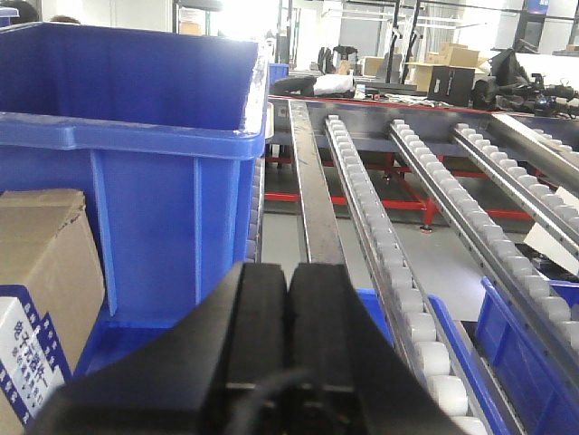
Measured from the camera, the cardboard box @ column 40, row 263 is 25.8 cm away.
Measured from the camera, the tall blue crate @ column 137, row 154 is 30.0 cm away.
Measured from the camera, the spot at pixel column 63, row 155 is 29.8 cm away.
